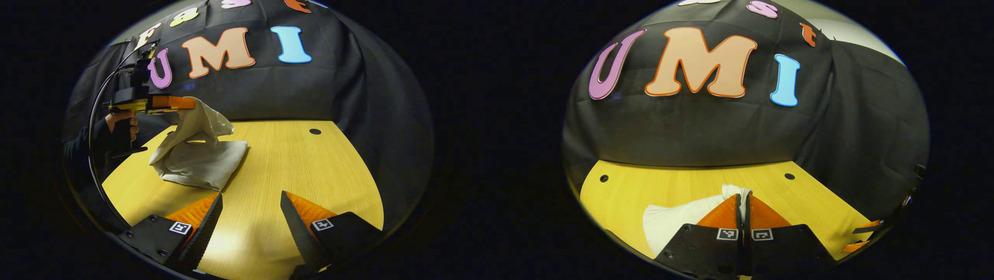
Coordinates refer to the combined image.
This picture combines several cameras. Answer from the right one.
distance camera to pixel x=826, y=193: 0.417 meters.
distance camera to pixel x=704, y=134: 0.422 meters.
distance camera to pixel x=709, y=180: 0.427 meters.
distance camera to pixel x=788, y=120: 0.548 meters.
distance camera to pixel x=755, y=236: 0.061 meters.
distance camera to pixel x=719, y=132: 0.443 meters.
